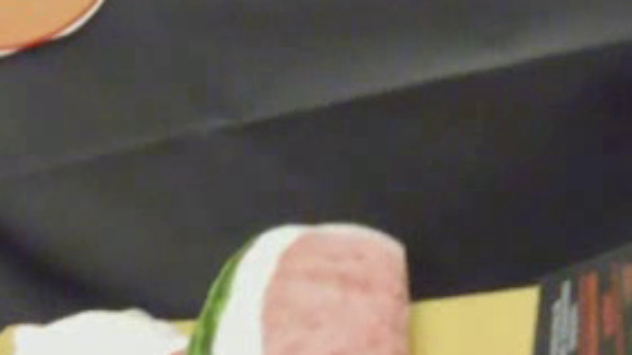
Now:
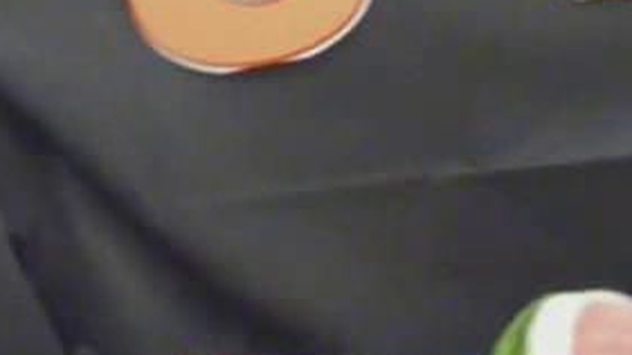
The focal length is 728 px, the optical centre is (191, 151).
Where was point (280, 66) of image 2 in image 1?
[47, 43]
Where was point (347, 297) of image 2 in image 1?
[138, 255]
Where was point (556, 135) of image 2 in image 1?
[301, 82]
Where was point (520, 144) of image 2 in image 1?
[269, 94]
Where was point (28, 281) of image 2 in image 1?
out of view
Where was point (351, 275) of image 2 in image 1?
[141, 234]
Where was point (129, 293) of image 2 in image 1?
out of view
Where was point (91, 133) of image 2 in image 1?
out of view
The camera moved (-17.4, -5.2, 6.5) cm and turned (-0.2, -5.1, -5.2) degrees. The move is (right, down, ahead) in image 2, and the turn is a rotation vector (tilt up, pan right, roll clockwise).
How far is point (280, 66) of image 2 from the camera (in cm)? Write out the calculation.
Same point in image 1: (47, 43)
Lens distortion: too large to triangulate
Depth by eye ≈ 76.4 cm
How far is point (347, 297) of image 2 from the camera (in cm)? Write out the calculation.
Same point in image 1: (138, 255)
Lens distortion: too large to triangulate
Depth by eye ≈ 80.1 cm
